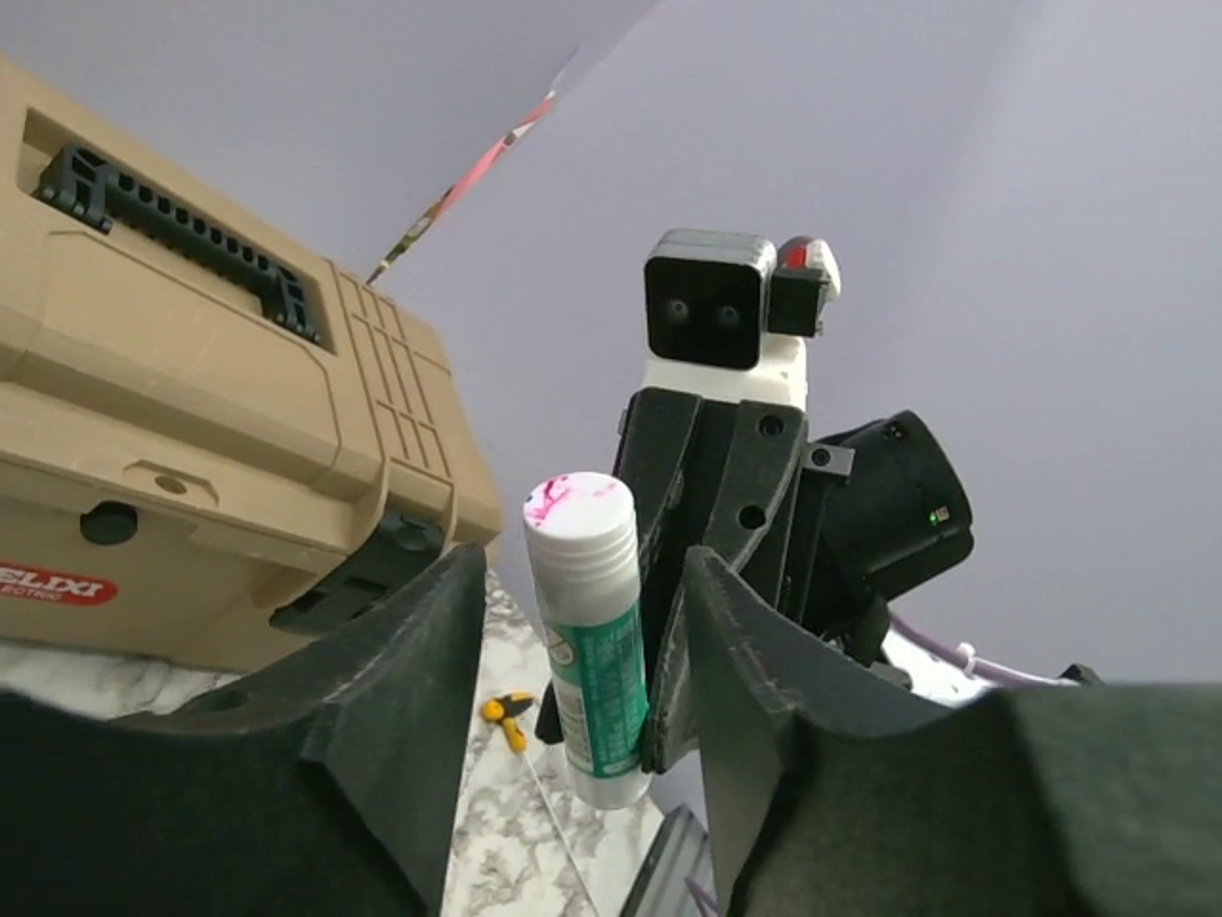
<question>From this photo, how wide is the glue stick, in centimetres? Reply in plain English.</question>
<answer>Best guess: 1.8 cm.</answer>
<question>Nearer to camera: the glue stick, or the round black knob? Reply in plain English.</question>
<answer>Closer: the glue stick</answer>
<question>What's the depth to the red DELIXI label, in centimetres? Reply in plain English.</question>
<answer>It's 37.6 cm away.</answer>
